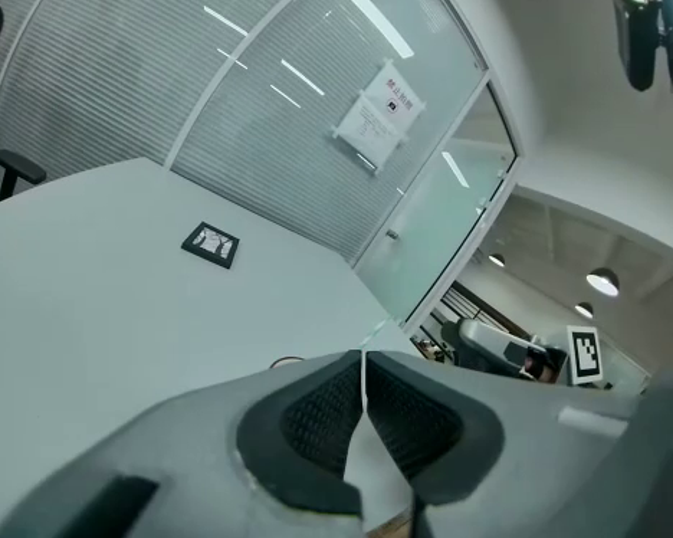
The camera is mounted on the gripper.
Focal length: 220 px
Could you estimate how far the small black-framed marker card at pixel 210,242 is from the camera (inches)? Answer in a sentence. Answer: The distance between the lens and the small black-framed marker card at pixel 210,242 is 19.0 in.
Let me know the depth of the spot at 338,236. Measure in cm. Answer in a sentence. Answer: Relative to the camera, the spot at 338,236 sits at a depth of 119.4 cm.
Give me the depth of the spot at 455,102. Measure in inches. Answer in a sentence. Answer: Along the camera's viewing axis, the spot at 455,102 is 38.7 in out.
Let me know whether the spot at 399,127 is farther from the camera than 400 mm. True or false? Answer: true
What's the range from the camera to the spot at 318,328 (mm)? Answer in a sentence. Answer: Relative to the camera, the spot at 318,328 sits at a depth of 464 mm.
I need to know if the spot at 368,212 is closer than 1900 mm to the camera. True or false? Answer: true
